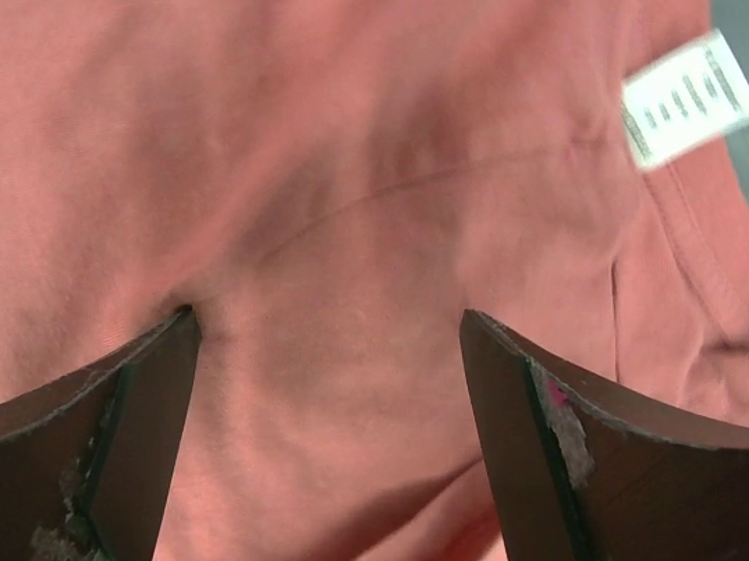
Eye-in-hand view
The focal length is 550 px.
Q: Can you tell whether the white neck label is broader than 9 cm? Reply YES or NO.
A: NO.
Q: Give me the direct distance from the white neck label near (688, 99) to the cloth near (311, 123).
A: 11.5 cm.
